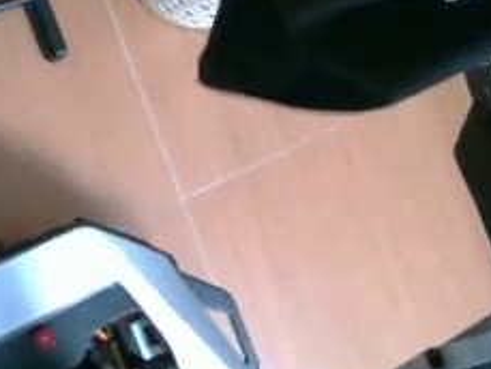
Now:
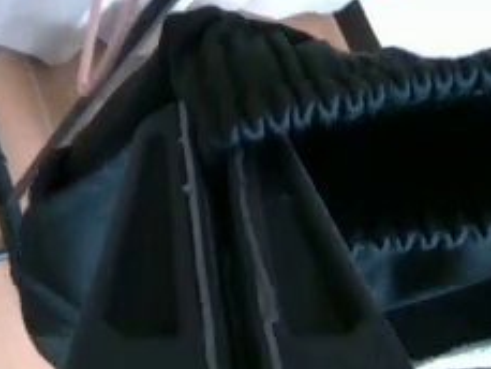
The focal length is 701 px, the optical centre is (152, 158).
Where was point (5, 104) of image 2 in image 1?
out of view
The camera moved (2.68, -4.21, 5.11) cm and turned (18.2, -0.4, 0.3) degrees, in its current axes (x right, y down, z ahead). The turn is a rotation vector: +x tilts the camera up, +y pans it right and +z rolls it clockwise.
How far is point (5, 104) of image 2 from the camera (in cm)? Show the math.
Match in image 1: out of view, so can't triangulate
Depth ≈ 130.2 cm
